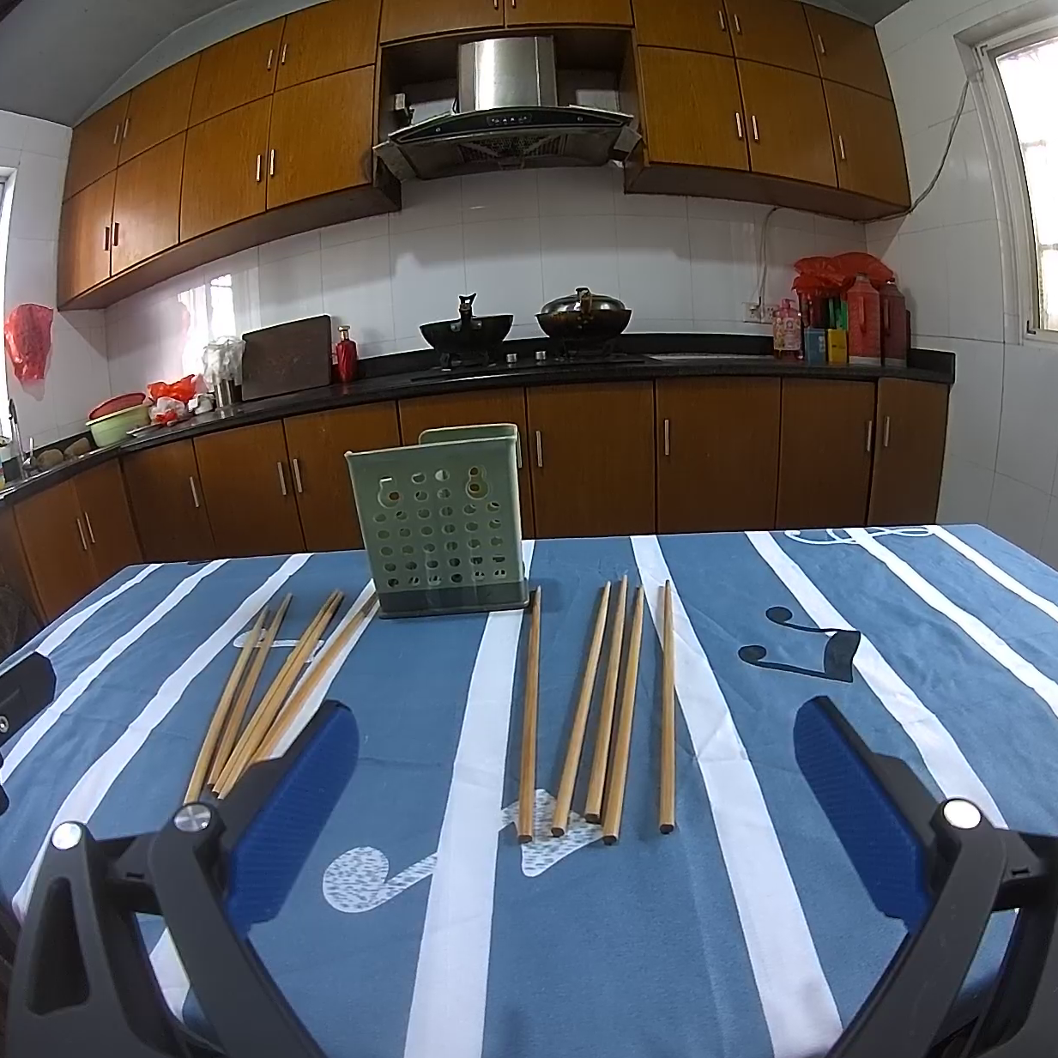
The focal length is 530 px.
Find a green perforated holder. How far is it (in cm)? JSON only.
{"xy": [439, 516], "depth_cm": 39.6}
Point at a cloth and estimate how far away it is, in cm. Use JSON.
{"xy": [453, 962], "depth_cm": 15.8}
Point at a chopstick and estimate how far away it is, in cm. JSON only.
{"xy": [596, 641], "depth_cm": 37.2}
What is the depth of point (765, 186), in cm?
152.9
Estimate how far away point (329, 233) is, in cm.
165.3
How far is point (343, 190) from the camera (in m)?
1.31
